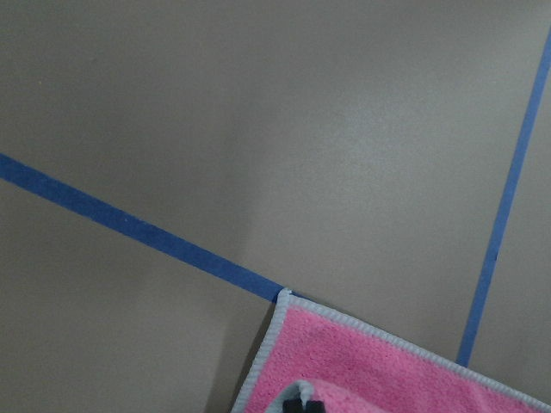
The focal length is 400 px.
Q: For the point at column 223, row 70 and the point at column 456, row 323, which is farther from the camera? Answer in a sentence.
A: Comparing the point at column 456, row 323 and the point at column 223, row 70, the more distant object is the point at column 456, row 323.
Q: Say the depth of the point at column 85, row 27. A rough figure will do. Answer in a sentence.
A: The point at column 85, row 27 lies at roughly 20 centimetres from the camera.
Q: Distance of the point at column 223, row 70 relative to the point at column 167, row 331? A rough figure will do. Answer in a sentence.
A: The actual distance between the point at column 167, row 331 and the point at column 223, row 70 is close to 14 centimetres.
Q: Can you see whether the point at column 377, row 202 or the point at column 167, row 331 is farther from the camera? Answer in a sentence.
A: Of the point at column 377, row 202 and the point at column 167, row 331, the one sitting further away is the point at column 377, row 202.
Q: distance from the point at column 456, row 323 to the point at column 85, row 27? A rough figure will do. Answer in a sentence.
A: A string stretched from the point at column 456, row 323 to the point at column 85, row 27 would measure 27 centimetres.
Q: Distance from camera to the point at column 280, row 281: does it exceed 33 centimetres?
A: nope
